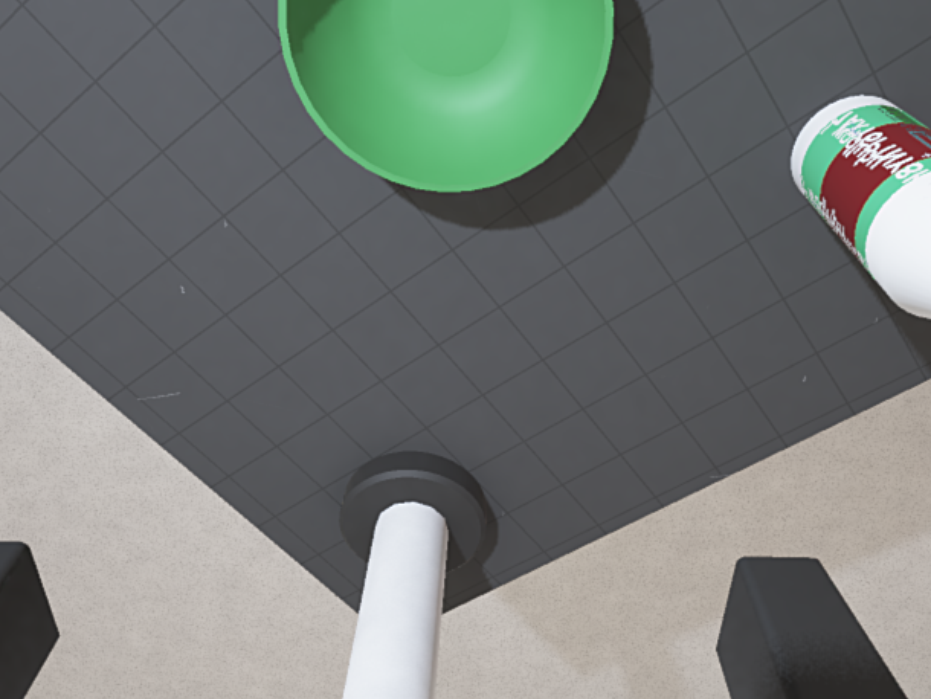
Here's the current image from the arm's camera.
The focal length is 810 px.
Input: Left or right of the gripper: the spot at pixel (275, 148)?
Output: left
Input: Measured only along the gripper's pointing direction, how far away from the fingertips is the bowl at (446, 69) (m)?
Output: 0.311
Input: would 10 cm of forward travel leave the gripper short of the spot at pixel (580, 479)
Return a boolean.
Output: True
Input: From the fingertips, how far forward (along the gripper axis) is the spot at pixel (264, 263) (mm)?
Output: 321
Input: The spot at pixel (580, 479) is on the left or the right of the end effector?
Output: right
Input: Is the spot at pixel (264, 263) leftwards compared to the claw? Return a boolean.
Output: True
